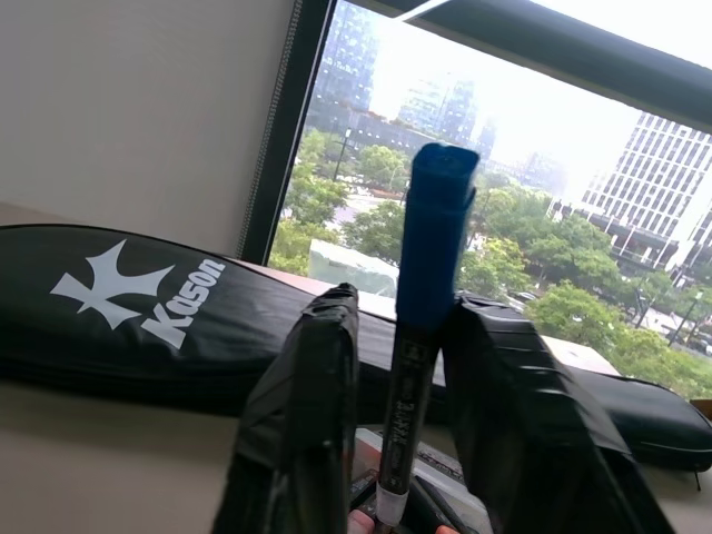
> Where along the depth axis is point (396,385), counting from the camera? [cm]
Depth: 10.1cm.
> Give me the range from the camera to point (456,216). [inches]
That's 3.0in.
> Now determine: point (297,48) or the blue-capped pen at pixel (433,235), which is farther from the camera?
Point (297,48) is more distant.
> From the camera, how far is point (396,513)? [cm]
About 12.8cm from the camera.
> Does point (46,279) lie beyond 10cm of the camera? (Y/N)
Y
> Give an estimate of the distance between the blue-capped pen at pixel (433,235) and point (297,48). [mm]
I get 688mm.
